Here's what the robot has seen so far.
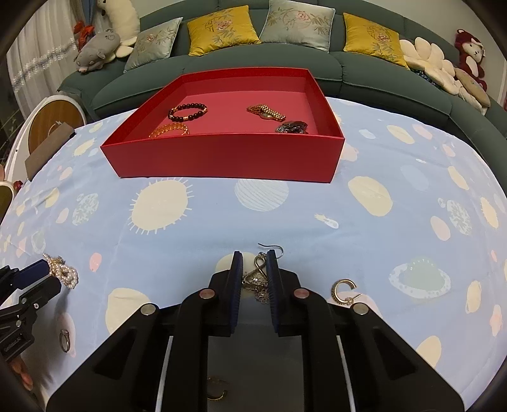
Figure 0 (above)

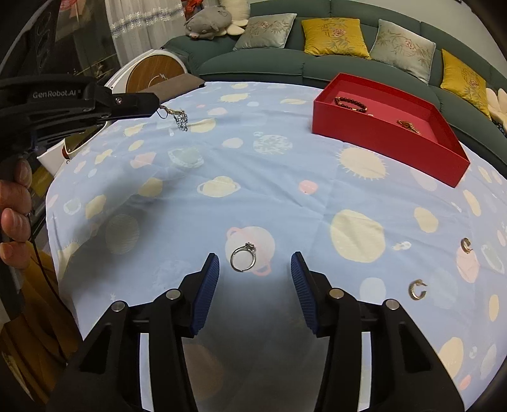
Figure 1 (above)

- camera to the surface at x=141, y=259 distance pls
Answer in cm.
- 15.5 centimetres.
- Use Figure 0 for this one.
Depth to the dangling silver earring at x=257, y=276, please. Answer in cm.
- 12.1 centimetres.
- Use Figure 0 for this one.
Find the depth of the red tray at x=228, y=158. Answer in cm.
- 16.0 centimetres.
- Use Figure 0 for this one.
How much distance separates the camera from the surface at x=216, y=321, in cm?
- 6.6 centimetres.
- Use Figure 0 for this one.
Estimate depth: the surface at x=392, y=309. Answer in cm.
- 9.5 centimetres.
